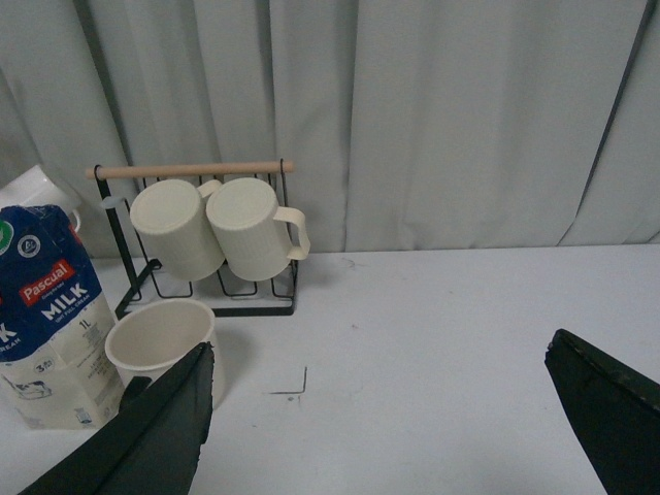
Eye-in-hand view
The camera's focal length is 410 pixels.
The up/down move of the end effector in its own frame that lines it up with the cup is 223 mm down.
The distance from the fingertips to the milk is 311 mm.
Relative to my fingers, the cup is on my left.
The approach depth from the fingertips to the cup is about 238 mm.
